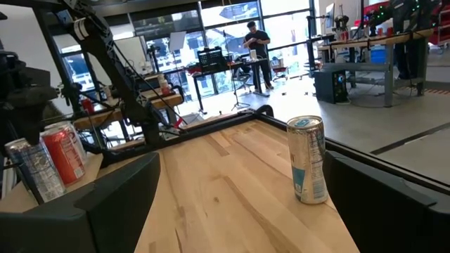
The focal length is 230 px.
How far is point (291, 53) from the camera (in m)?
4.516
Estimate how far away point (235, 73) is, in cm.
418.7
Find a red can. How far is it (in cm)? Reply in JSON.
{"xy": [61, 147], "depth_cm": 48.1}
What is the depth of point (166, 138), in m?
0.767
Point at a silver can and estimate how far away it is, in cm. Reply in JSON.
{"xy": [305, 126], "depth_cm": 32.5}
